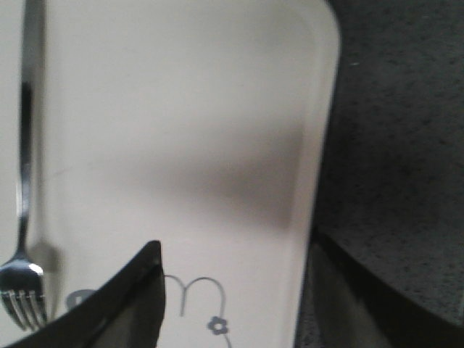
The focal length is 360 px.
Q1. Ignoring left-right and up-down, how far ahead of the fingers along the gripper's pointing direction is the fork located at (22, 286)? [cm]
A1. 5.8

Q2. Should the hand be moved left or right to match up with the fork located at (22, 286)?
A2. left

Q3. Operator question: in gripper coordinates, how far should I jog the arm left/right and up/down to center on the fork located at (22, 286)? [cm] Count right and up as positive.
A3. -11.4, -5.6

